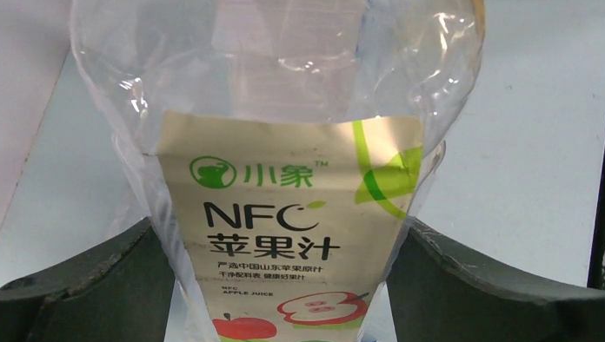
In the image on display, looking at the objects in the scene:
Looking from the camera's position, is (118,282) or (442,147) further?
(442,147)

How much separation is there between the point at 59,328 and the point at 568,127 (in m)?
0.36

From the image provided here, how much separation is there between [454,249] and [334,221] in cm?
3.4

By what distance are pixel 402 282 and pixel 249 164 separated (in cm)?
7.1

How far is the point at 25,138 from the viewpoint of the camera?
572 millimetres

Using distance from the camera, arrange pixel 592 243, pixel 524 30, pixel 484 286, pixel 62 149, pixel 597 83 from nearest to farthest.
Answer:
pixel 484 286 → pixel 592 243 → pixel 597 83 → pixel 524 30 → pixel 62 149

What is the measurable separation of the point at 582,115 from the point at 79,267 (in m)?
0.36

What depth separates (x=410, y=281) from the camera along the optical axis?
0.11 meters

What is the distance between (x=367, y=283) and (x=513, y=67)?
30.6 cm

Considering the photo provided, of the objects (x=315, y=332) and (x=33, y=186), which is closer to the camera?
(x=315, y=332)

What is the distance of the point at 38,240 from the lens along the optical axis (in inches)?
19.94

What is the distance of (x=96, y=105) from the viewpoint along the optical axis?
1.720 ft

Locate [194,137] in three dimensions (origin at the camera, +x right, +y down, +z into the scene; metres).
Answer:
(-0.022, -0.007, 0.074)

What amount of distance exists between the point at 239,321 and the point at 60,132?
56.2 centimetres

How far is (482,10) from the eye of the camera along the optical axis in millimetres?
338

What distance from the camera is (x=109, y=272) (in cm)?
8.5

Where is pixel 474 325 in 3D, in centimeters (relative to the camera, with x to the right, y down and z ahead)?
(3.4, 3.1, 7.5)

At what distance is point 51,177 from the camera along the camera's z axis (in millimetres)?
530

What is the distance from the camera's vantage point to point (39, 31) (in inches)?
22.27

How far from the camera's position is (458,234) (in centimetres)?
31.5

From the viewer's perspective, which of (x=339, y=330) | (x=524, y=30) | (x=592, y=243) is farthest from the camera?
(x=524, y=30)

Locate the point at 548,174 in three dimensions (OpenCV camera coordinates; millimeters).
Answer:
(195, 2, 302)

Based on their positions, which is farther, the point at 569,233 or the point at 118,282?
the point at 569,233
